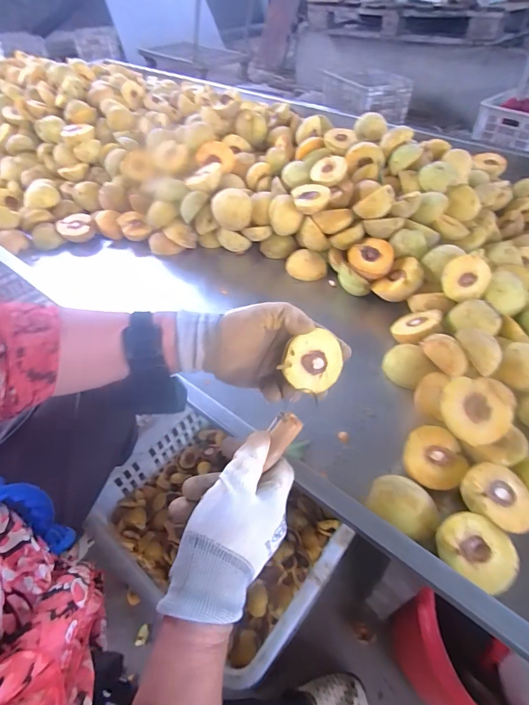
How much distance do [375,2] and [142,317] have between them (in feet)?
8.029

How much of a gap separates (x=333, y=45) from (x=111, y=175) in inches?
86.29

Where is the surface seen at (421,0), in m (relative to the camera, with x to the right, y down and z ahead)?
(0.769, -1.729, 1.845)

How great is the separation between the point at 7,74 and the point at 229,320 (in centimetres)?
123.0

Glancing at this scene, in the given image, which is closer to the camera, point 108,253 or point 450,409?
point 450,409

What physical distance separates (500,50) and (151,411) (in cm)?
271.0

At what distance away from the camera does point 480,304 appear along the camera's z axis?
0.524 metres

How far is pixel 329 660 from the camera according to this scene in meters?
0.617

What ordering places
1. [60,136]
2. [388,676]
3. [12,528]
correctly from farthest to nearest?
[60,136]
[388,676]
[12,528]

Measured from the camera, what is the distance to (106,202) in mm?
775

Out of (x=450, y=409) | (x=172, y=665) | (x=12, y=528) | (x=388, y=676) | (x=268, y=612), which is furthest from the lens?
(x=388, y=676)

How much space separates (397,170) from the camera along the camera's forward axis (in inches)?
27.71

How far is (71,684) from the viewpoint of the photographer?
0.747 feet

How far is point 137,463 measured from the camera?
630 mm

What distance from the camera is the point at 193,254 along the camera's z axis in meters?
0.750

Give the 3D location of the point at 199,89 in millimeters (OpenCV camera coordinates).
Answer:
(-174, -708, 1010)

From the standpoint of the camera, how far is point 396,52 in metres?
2.132

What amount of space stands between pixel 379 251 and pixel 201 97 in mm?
700

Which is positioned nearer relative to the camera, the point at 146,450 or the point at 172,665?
the point at 172,665

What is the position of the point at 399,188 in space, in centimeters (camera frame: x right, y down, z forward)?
(25.8, -31.3, 71.7)

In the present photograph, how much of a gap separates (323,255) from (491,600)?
55.7 centimetres

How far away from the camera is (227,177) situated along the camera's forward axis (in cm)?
72.1

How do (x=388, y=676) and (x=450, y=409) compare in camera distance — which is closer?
(x=450, y=409)
